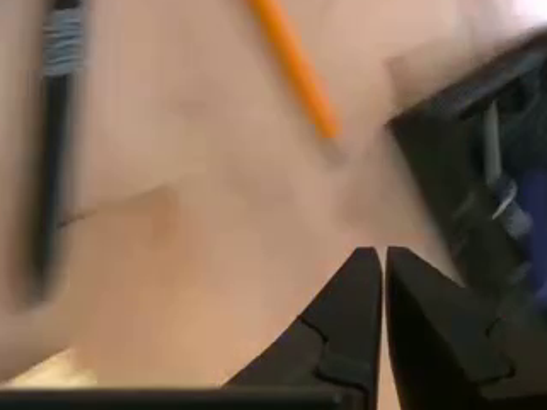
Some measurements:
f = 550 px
> Is it more than 4 inches from the camera to the surface at (155, 222)?
yes
> Which of the surface at (130, 150) or the surface at (351, 341) is the shorter distance from the camera?
the surface at (351, 341)
> Depth of the surface at (164, 181) from the viewer (inches)? Round it. Say it as you would aloud.
seven inches
> Please give distance of the surface at (155, 222) from the surface at (130, 150). Use inches. Round it. Say it as you would aloud.
one inch
> Between the surface at (512, 245) and the surface at (351, 341), how far is it (inches)? Round it. Say it as you would aloud.
six inches
> What's the z-distance of the surface at (205, 262) from the camera (inches)? Round it. Say it as you would aloud.
seven inches
> Say whether the surface at (512, 245) is located less than 20 inches from the camera that shot this.
yes
> How far off is the surface at (210, 351) from whoever took this picture (inches)? Round it. Say it as you would aloud.
seven inches
